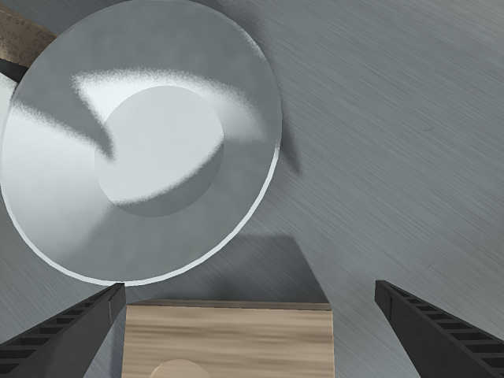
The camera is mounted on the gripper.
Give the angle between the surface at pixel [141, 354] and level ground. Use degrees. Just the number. 0
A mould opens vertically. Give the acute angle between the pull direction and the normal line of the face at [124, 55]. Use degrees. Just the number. 42
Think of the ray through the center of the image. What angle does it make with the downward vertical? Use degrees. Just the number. 15
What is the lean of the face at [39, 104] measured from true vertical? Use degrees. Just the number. 46
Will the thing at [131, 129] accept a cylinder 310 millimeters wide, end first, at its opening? no
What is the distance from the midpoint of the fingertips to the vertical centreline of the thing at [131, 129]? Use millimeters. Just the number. 96
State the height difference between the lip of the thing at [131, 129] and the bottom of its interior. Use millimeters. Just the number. 30
